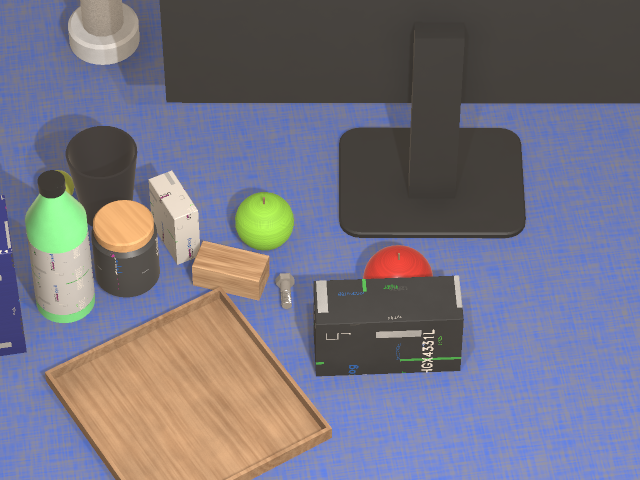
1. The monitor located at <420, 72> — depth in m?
2.90 m
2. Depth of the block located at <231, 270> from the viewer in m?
2.96 m
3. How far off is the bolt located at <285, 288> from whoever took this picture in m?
2.97 m
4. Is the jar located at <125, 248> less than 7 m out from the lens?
yes
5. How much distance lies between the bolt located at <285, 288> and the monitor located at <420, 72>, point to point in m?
0.30 m
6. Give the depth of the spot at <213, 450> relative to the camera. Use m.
2.84 m
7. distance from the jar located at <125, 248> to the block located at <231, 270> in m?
0.13 m
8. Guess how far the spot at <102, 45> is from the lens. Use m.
3.20 m
